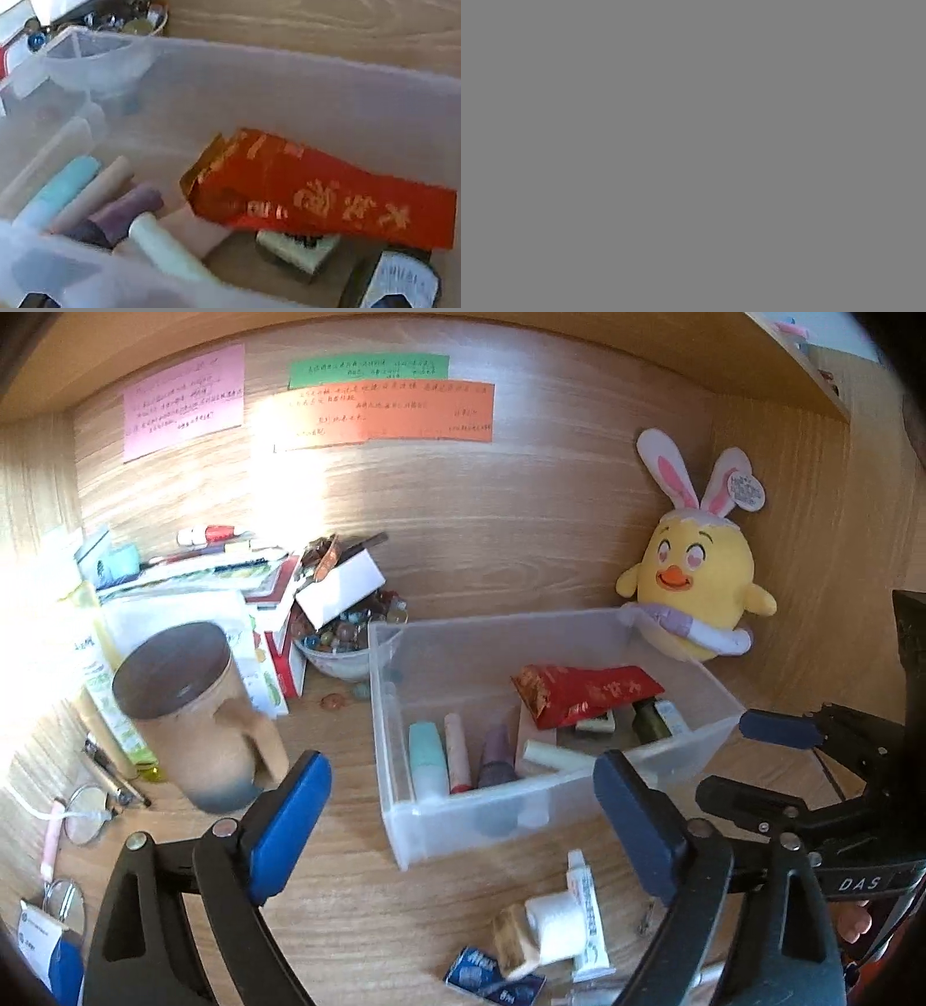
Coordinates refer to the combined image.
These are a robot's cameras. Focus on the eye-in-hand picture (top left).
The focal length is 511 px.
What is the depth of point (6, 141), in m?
0.27
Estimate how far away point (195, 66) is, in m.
0.29
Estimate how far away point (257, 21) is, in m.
0.38
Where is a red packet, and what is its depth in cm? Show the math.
Position in the image: (322, 197)
Edge pixels: (187, 172), (456, 207)
Size in the image = sqrt((456 - 187)**2 + (207 - 172)**2) = 271 px
Physical size ~ 13.6 cm
Depth = focal length * physical size / size in the image = 511 * 13.6 / 271 = 25.6 cm
